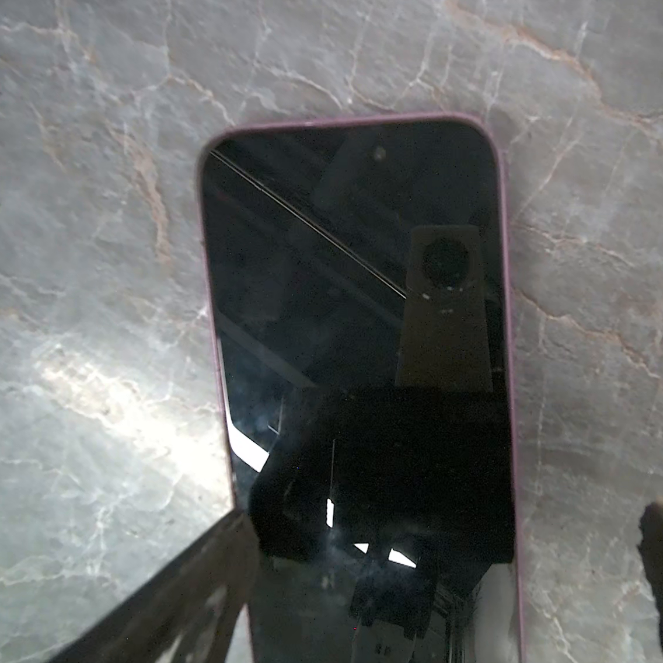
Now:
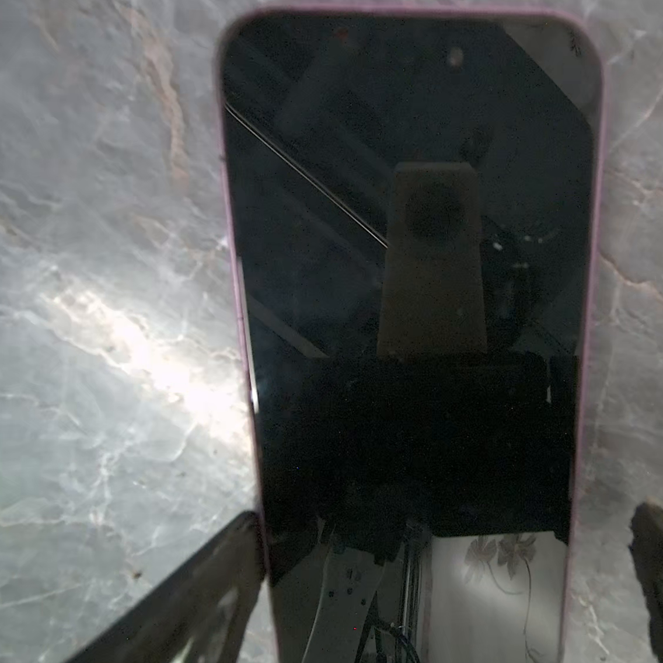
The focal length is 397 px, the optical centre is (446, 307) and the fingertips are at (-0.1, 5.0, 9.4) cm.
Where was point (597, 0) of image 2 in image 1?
[496, 97]
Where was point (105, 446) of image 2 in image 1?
[101, 500]
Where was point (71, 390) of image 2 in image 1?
[71, 452]
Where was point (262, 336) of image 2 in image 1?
[238, 389]
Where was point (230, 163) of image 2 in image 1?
[208, 247]
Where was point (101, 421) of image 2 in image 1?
[98, 478]
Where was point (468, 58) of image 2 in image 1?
[393, 150]
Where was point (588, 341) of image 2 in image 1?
[515, 370]
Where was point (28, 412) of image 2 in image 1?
[33, 476]
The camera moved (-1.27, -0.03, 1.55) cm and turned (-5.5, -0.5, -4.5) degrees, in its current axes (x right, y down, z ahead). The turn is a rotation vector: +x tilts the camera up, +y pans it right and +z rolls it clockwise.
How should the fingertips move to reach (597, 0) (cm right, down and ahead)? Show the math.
In image 1: (496, 97)
Lens distortion: small
With the camera's turn undone = (496, 97) rotated by (5.5, 0.5, 4.5) degrees = (521, 50)
Parallax in x = 521 - 597 = -76 px
Pixels from centre = 521 - 446 = 75 px
Depth = (focal length * move right - pixels from centre * move ahead) / parallax = (397 * (-1.27) - 75 * 1.55) / (-76) = (-504.19 - 116.25) / (-76) = -620.44 / (-76) = 8.2 cm
Right of the camera: about 3.1 cm
Down from the camera: about -5.9 cm
From the fingertips = (right, down, depth) - fingertips = (3.1, -5.9, 8.2) - (-0.1, 5.0, 9.4) = (3.2, -10.9, -1.2) cm
Is that point where the fingertips would close? no
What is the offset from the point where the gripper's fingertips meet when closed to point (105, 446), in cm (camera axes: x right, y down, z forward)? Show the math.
In image 1: (101, 500)
Lens distortion: small, but non-square pixels can throw off triangulation
Depth by eye: about 9.1 cm
Right of the camera: about -7.9 cm
Down from the camera: about 3.0 cm
From the fingertips = (right, down, depth) - fingertips = (-7.9, 3.0, 9.1) - (-0.1, 5.0, 9.4) = (-7.8, -2.0, -0.3) cm
Is that point where the fingertips would close? no
